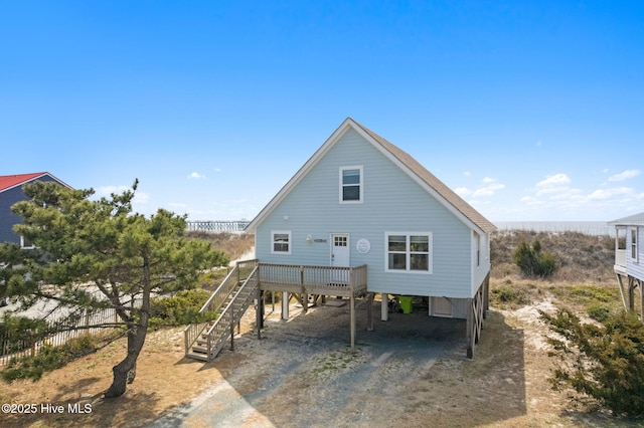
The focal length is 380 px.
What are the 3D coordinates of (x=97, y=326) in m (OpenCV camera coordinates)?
(-6.27, 3.13, 10.47)

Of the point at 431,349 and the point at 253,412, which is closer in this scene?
the point at 253,412

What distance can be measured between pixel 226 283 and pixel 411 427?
9.54 m

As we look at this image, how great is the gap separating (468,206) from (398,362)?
34.3 feet

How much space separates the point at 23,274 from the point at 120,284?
10.4 feet

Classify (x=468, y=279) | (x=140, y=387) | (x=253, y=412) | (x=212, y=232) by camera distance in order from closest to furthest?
(x=253, y=412), (x=140, y=387), (x=468, y=279), (x=212, y=232)

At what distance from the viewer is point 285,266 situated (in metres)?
16.1

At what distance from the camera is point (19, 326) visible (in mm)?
8773

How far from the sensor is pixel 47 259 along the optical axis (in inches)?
407

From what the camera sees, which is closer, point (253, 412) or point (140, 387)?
point (253, 412)

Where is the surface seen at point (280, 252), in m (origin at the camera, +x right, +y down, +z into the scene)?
(-1.94, 1.80, 17.45)

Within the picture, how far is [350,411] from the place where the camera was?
32.0 ft

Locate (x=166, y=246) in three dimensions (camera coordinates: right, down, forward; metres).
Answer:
(-4.17, 0.88, 10.05)

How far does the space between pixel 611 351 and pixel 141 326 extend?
12.8 meters

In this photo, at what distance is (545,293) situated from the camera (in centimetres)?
2381

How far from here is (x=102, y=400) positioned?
424 inches

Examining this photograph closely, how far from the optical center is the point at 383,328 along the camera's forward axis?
18000 millimetres

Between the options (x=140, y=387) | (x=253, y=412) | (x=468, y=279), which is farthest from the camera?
(x=468, y=279)

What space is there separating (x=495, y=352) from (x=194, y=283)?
38.4 feet

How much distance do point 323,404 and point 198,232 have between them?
51.4m

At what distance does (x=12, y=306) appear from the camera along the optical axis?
20.8m

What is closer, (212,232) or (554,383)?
(554,383)

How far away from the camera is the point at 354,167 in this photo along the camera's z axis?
1576 centimetres
